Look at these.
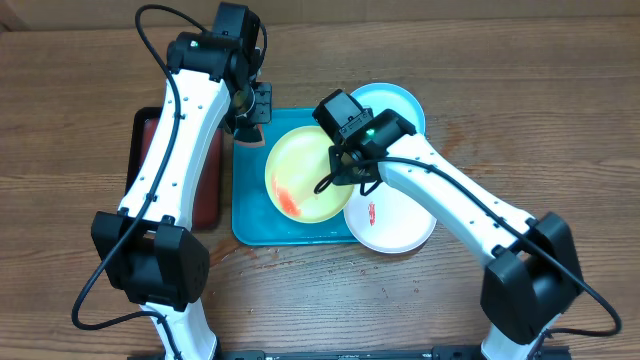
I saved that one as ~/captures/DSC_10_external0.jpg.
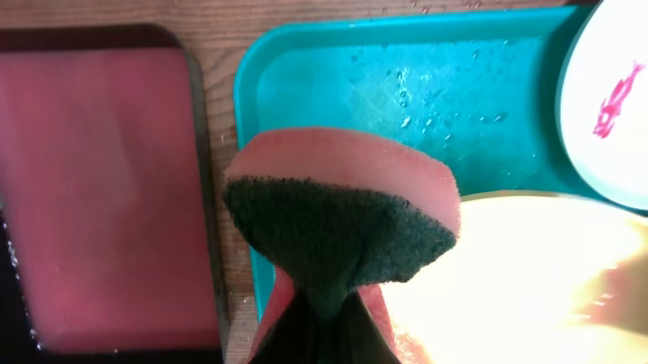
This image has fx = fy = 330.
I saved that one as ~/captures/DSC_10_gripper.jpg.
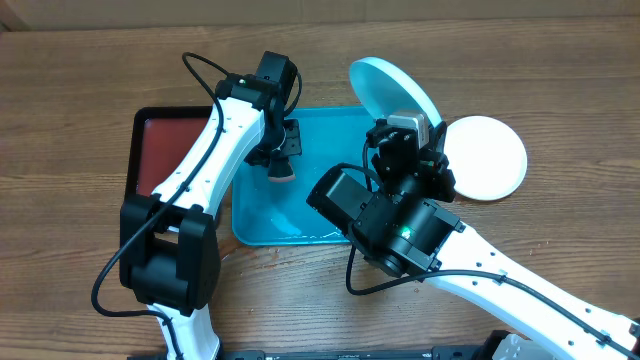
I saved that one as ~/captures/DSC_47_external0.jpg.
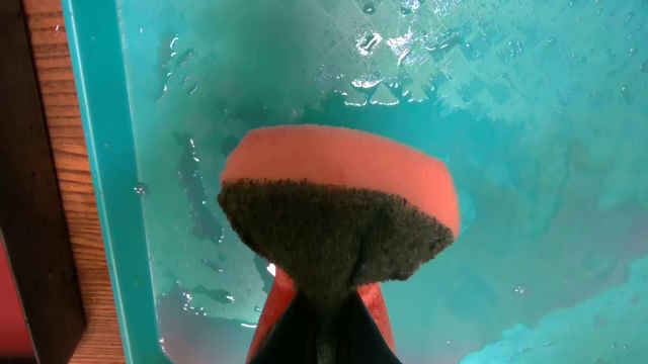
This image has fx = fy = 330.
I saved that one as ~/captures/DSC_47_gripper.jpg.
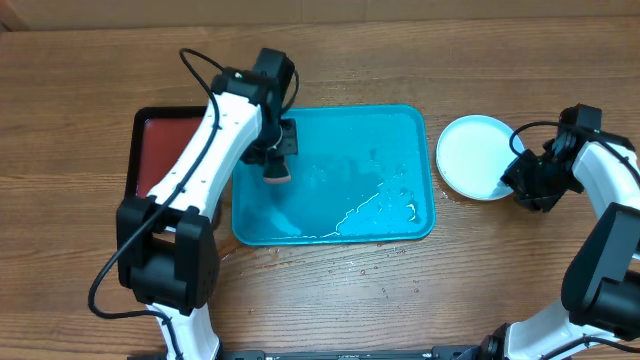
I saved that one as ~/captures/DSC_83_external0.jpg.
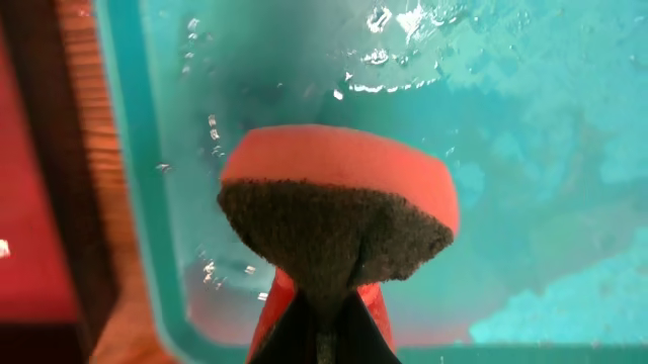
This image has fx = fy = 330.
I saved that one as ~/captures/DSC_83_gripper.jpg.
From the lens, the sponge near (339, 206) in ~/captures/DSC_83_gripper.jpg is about 80 mm away.
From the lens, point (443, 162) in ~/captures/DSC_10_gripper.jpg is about 258 mm away.
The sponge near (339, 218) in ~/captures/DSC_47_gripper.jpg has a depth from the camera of 81 mm.
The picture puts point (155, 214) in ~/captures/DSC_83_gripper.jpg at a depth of 186 mm.
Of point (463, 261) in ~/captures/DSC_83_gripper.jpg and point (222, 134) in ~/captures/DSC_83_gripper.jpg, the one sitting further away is point (463, 261) in ~/captures/DSC_83_gripper.jpg.
